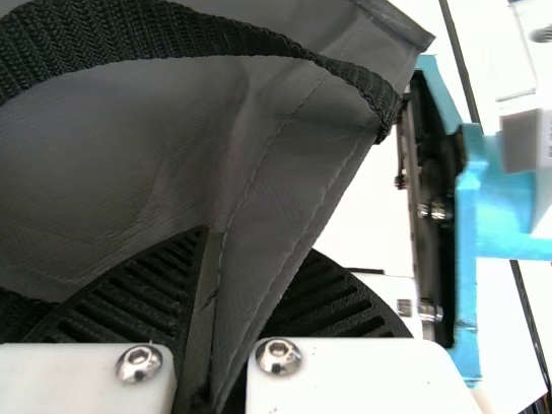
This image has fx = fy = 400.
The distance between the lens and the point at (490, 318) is 463 mm.
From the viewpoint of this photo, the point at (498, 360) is 461 mm away.
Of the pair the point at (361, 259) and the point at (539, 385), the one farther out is the point at (539, 385).
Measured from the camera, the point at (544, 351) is 507 mm away.
